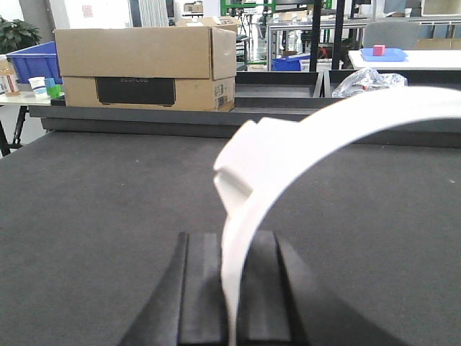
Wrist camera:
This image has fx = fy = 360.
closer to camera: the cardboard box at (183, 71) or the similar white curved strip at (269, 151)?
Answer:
the similar white curved strip
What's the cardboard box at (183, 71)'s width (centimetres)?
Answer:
about 21.4 cm
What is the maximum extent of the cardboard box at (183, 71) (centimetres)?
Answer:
about 50.9 cm
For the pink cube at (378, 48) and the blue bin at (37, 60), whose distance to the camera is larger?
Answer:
the pink cube
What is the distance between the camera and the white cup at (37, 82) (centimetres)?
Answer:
about 160.2 cm
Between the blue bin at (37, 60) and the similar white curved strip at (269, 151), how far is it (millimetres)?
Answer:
about 1861 mm
